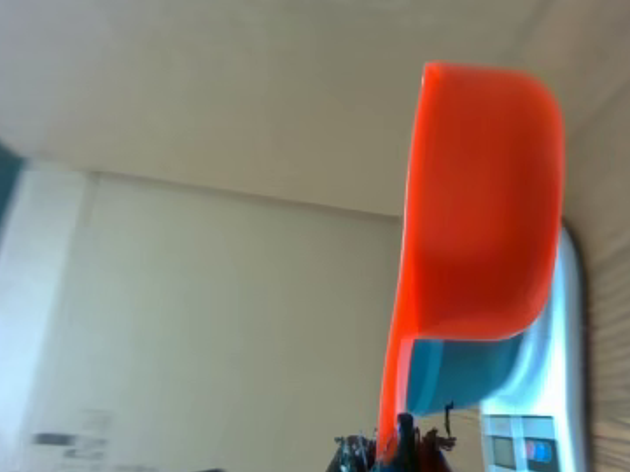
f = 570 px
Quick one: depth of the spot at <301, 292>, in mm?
Roughly 1232 mm
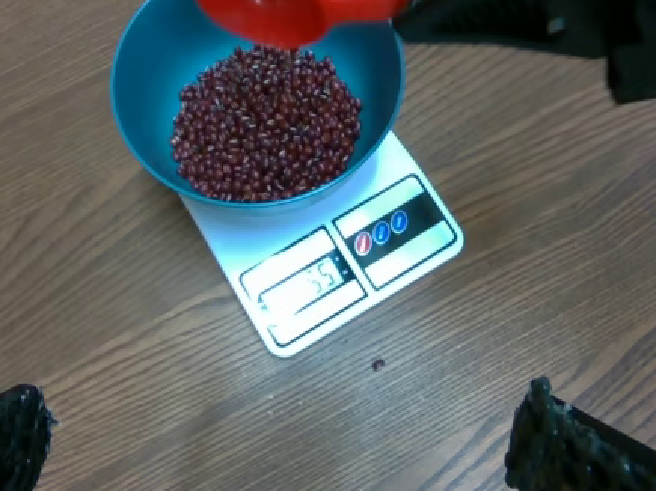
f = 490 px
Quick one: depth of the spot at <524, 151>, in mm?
Roughly 375 mm
